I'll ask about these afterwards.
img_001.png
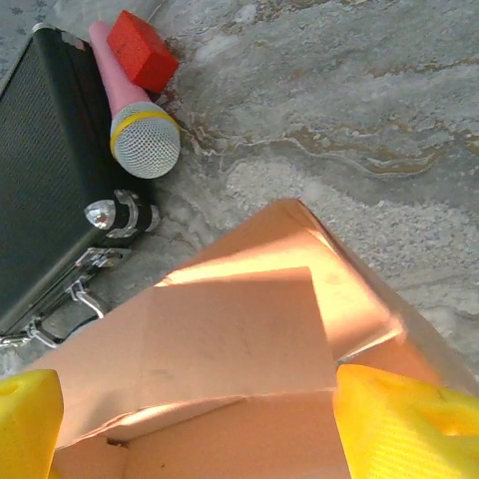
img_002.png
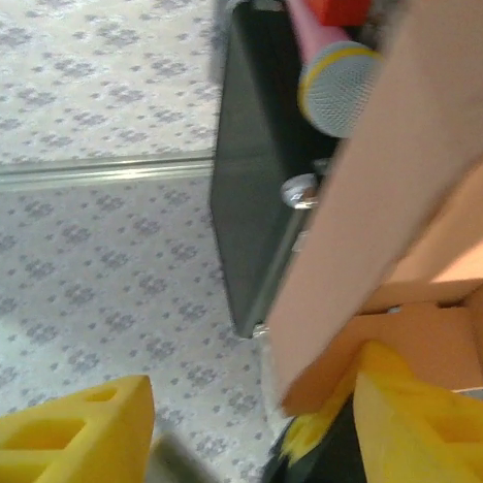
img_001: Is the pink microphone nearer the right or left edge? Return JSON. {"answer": "left"}
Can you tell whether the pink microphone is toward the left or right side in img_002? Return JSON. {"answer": "right"}
